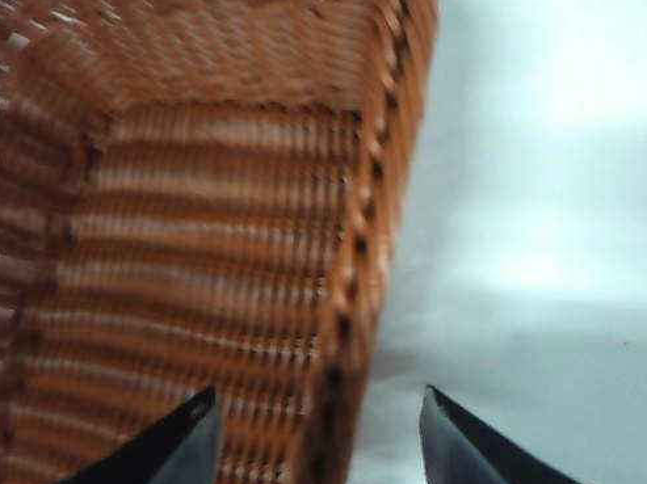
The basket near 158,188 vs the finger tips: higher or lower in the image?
In the image, the basket near 158,188 appears higher than the finger tips.
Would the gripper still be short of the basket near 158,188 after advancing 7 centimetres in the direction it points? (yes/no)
Yes
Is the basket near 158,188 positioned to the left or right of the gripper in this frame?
I'm going with left.
